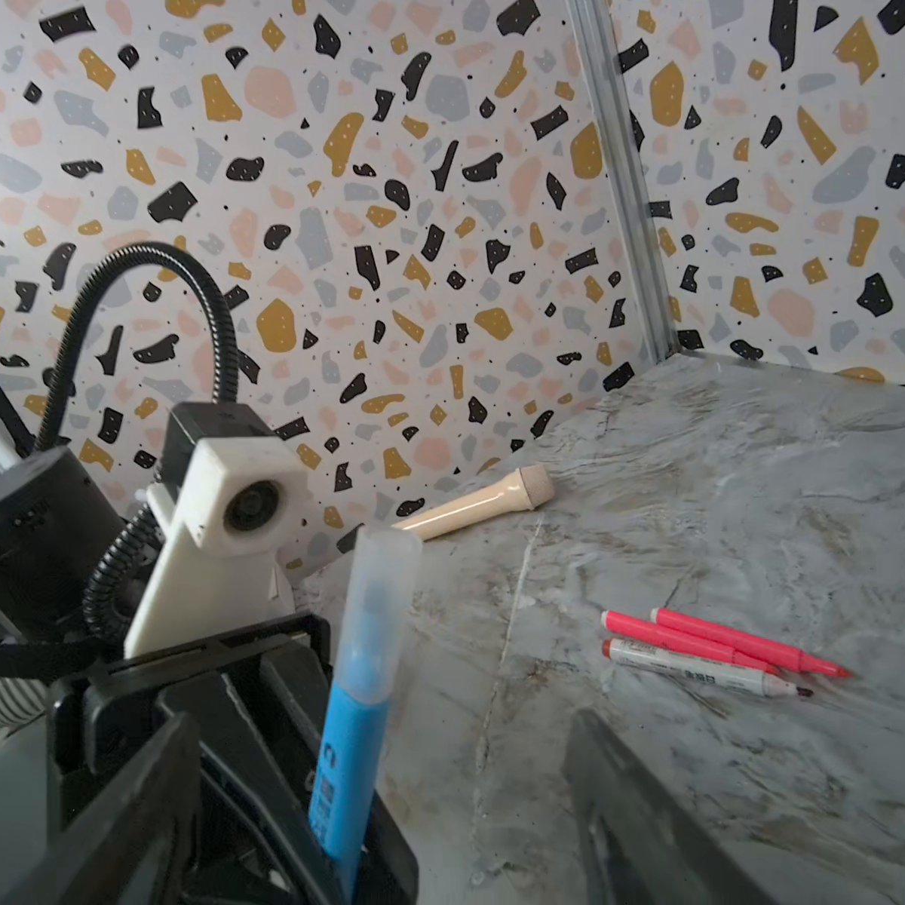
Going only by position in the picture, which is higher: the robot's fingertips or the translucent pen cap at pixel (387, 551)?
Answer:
the translucent pen cap at pixel (387, 551)
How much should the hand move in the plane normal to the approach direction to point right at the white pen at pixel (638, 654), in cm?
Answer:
19.3 centimetres right, then 21.8 centimetres down
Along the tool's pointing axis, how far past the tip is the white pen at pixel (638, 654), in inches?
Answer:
around 8.8 inches
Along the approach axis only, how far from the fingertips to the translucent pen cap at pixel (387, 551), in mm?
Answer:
around 28 millimetres
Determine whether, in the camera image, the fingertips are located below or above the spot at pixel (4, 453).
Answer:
below
